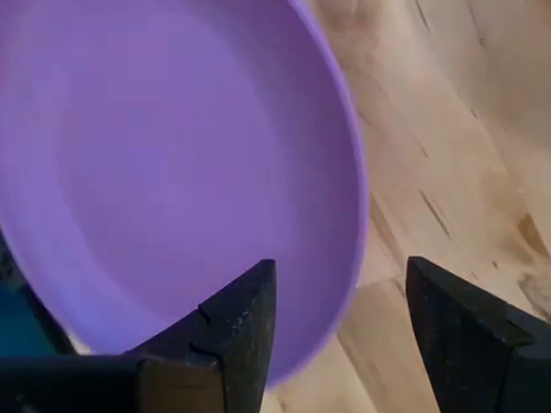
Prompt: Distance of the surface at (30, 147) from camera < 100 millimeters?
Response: No

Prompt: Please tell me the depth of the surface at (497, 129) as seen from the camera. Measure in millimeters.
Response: 118 millimeters

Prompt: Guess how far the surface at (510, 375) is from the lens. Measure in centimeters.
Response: 5.8 centimeters

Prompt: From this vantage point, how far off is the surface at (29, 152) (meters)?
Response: 0.206 meters

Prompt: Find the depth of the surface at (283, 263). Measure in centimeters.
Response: 16.0 centimeters

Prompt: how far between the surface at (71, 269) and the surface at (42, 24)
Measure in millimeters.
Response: 120 millimeters

